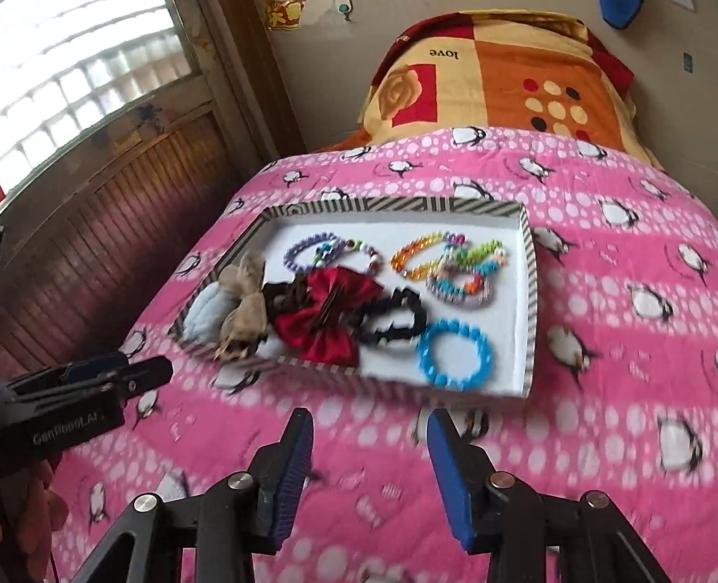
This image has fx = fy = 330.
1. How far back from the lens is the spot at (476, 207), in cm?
about 33.2 centimeters
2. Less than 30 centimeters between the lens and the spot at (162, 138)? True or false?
false
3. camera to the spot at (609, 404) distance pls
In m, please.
about 0.177 meters
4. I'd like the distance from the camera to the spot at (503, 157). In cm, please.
about 40.6 centimeters
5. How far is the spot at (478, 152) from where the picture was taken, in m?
about 0.424 meters
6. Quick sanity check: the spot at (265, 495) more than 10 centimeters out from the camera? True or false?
false
